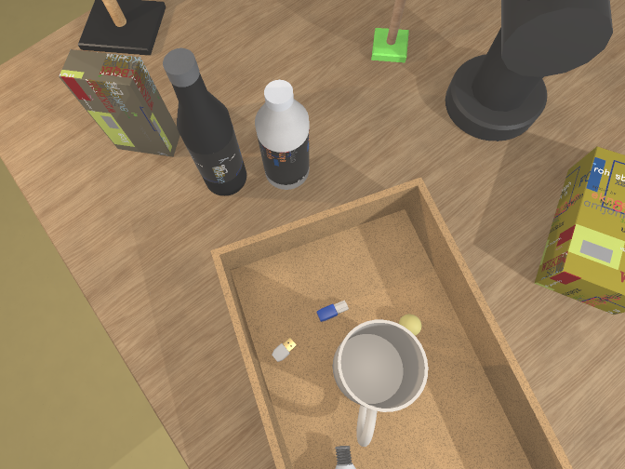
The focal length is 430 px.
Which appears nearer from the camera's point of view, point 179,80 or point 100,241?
point 179,80

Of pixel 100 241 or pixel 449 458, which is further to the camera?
pixel 100 241

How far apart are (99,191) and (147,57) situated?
240mm

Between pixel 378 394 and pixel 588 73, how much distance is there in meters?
0.542

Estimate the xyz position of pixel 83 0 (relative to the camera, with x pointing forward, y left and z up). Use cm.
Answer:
(171.5, 95.8, 97.9)

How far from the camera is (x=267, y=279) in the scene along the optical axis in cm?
54.8

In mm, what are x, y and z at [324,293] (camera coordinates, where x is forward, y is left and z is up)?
(543, -14, -74)

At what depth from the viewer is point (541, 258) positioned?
0.563 m

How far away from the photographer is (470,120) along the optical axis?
0.593m

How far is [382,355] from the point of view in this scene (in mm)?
515

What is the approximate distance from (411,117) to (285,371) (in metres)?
0.391

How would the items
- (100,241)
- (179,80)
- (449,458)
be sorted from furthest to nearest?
(100,241), (449,458), (179,80)

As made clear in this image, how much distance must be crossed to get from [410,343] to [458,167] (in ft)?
0.906

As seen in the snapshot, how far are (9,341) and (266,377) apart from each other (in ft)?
3.856

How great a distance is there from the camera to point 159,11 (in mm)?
681

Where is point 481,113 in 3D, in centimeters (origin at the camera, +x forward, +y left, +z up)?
(59.1, -22.2, 16.0)

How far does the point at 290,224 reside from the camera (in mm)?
496

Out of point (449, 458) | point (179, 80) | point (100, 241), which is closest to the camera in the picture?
point (179, 80)

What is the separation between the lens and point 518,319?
0.538 m

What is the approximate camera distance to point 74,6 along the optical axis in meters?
1.704

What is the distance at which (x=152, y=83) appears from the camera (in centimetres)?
50.8

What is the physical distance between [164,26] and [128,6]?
0.068 m
